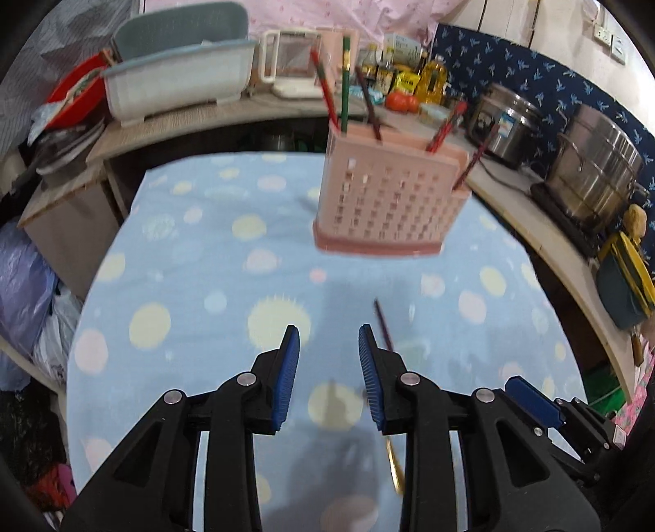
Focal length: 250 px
Prompt: What depth does the camera see the bench near 184,286 at in millimetres? Leave out the unit.
Response: 248

Prompt: Need depth of point 136,117 from the camera. In millimetres, please. Leave out the unit.
Response: 408

Prompt: For this image, is the camera closer to point 467,161 or not, when compared with point 348,401?
Response: no

Prompt: I need to know: is point 204,365 nearer the camera than point 288,224 is?
Response: yes

Prompt: depth from camera for point 453,84
In millimetres, please. Leave out the unit.
Response: 910

Prompt: Report the depth value at point 295,204. In millimetres, please. Leave out the unit.
Response: 371

